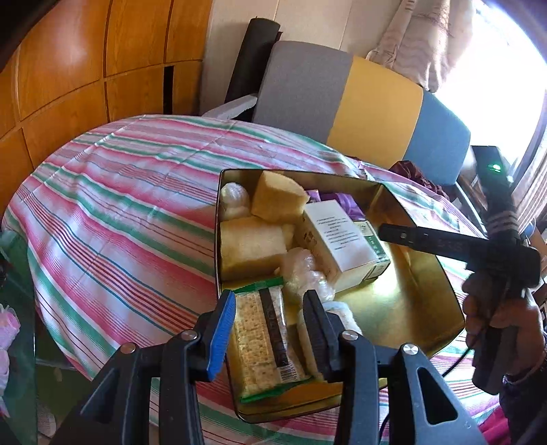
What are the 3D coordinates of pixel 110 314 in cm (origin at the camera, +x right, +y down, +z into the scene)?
(-16.4, 7.8, 16.1)

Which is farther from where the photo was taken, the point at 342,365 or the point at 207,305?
the point at 207,305

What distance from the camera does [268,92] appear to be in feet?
2.68

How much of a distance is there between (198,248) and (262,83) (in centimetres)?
94.1

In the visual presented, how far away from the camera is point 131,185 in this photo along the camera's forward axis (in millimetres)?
292

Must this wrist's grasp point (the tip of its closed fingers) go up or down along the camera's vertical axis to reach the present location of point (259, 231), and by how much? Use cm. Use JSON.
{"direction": "up", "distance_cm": 4.3}

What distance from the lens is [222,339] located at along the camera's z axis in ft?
0.28

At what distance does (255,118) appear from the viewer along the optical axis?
0.90 m

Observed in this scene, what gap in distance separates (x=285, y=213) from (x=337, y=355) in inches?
6.75

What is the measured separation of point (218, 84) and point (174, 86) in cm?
34.1

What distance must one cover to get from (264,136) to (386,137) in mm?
681

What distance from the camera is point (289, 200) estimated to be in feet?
0.71

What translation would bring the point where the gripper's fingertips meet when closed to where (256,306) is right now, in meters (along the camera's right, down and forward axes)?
(-0.010, 0.024, 0.047)

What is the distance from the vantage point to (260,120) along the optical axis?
35.50 inches

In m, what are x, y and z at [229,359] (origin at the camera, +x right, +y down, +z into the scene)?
(-0.032, 0.099, 0.150)

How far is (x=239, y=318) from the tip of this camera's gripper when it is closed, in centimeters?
5.8

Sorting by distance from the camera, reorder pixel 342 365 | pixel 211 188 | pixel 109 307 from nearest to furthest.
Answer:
pixel 342 365 < pixel 109 307 < pixel 211 188

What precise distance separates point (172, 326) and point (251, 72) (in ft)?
3.66

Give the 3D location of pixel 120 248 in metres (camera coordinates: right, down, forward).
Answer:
(-0.185, 0.011, 0.215)

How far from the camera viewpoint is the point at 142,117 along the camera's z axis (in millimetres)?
491

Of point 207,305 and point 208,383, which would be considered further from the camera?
point 207,305

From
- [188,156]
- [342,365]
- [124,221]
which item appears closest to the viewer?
[342,365]

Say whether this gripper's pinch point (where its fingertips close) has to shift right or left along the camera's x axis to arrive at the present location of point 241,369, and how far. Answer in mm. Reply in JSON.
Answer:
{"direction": "left", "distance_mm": 21}

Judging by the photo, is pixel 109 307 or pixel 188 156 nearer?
pixel 109 307

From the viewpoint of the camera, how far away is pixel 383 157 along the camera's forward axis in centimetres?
83.6

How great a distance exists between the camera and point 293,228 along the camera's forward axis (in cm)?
23.4

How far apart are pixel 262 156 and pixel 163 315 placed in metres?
0.34
